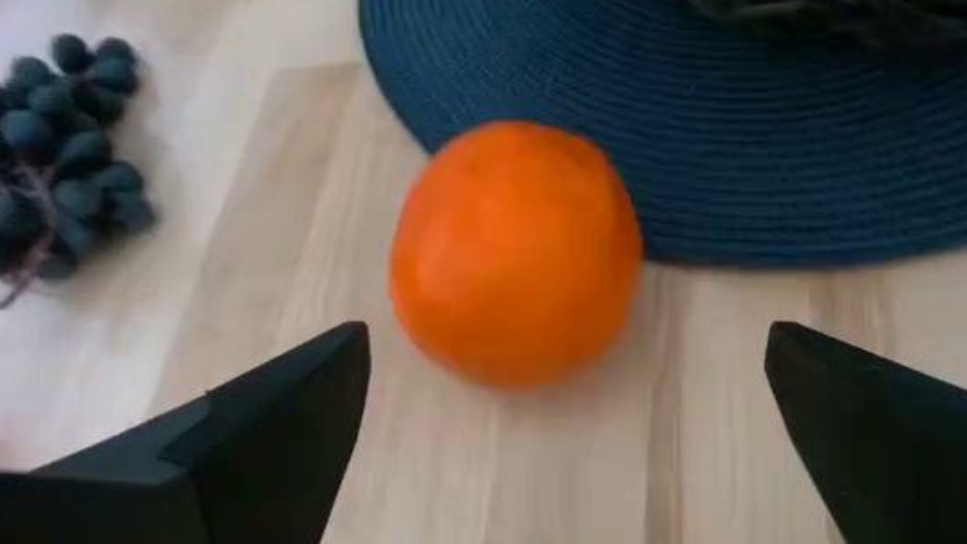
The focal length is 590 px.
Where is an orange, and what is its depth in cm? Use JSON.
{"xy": [516, 252], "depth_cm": 15.2}
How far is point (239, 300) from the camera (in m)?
0.238
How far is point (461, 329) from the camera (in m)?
0.156
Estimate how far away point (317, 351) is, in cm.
9.3
